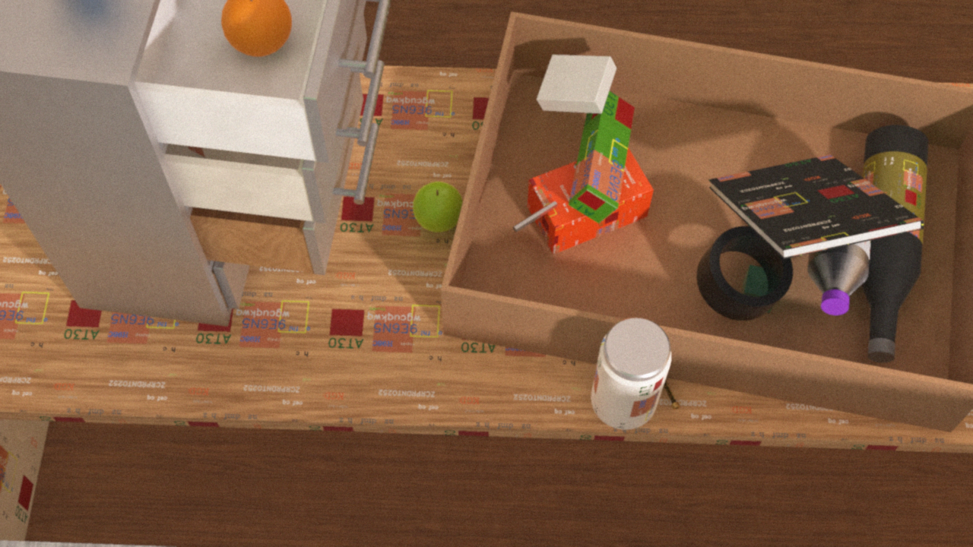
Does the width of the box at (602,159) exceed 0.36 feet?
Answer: no
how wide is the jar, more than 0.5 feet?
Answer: no
